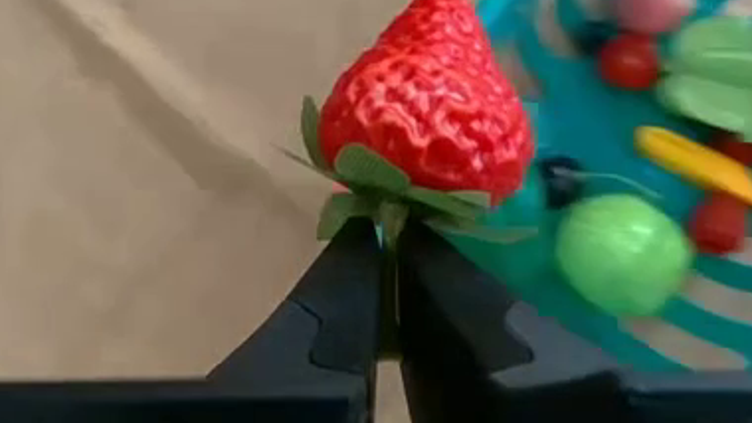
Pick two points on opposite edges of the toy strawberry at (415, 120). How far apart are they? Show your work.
Actual size ≈ 3.7 cm
Edge pixels: (307, 148), (518, 95)
Size in pixels = sqrt((518 - 307)^2 + (148 - 95)^2) = 218 px
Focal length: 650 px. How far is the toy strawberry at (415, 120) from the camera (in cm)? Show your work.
Distance from the camera = focal length * actual size / size in pixels = 650 * 3.7 / 218 = 11.0 cm
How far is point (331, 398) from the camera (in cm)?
3.5
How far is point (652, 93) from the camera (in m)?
0.293
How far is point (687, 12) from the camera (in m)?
0.288
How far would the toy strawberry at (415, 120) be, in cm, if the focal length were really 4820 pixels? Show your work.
Distance from the camera = focal length * actual size / size in pixels = 4820 * 3.7 / 218 = 81.8 cm
